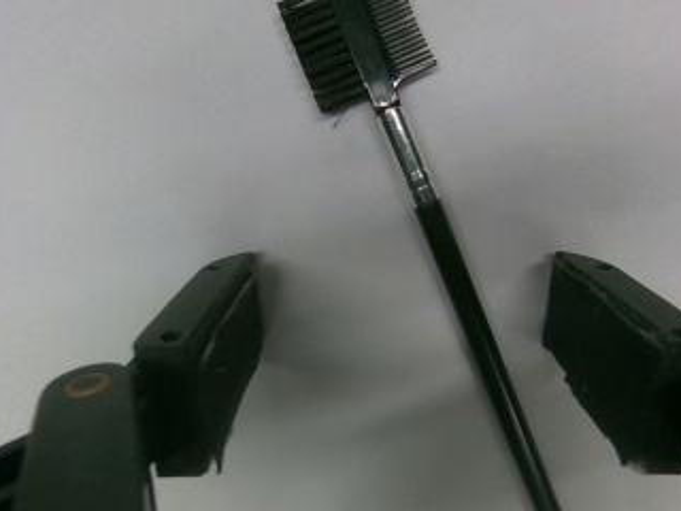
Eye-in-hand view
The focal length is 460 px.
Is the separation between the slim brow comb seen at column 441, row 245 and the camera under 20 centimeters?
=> yes
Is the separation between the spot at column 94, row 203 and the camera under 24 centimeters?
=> yes
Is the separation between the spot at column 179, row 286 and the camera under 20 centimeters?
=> yes
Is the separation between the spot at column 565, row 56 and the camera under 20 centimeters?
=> yes
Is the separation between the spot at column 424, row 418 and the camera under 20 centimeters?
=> yes
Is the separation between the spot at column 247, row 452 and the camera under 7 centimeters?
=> no
